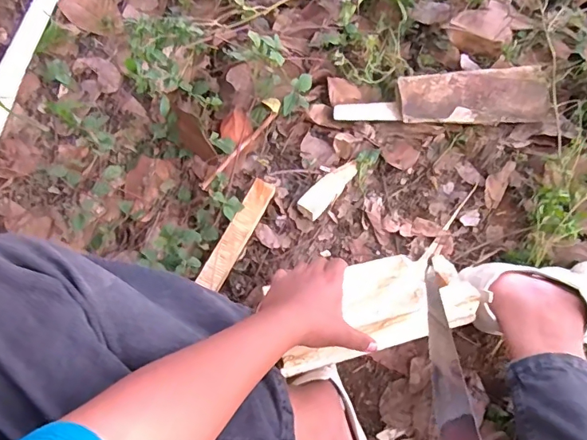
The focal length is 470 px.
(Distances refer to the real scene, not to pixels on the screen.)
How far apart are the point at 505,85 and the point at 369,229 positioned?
0.319 meters

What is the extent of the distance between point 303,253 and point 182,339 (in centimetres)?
31.4

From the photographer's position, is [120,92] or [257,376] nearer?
[257,376]

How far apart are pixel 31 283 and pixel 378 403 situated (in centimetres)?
48.2

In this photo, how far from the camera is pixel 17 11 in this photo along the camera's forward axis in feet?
2.817

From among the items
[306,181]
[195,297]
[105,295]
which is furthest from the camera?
[306,181]

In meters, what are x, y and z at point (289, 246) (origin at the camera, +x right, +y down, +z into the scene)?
(-0.005, 0.041, 0.729)

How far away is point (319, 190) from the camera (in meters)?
0.747

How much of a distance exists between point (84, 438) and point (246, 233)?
0.445 m

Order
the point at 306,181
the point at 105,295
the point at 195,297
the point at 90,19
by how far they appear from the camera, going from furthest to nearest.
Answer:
the point at 90,19 > the point at 306,181 > the point at 195,297 > the point at 105,295

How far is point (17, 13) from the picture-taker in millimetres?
858

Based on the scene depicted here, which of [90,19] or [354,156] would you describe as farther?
[90,19]

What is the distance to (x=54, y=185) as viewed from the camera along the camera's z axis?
74.9cm

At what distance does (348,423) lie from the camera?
1.871ft

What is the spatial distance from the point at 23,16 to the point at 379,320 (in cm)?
80.4

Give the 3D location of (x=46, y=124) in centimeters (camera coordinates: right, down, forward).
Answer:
(-41.1, -15.9, 79.1)

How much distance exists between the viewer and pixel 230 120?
0.774m

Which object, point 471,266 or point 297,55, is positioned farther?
point 297,55

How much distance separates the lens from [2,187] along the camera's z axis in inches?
29.30

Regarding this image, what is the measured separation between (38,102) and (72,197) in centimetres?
19.2

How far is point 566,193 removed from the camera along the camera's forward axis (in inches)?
26.16

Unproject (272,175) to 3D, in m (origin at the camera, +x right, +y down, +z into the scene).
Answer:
(-0.034, -0.071, 0.755)

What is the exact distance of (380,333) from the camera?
571 mm
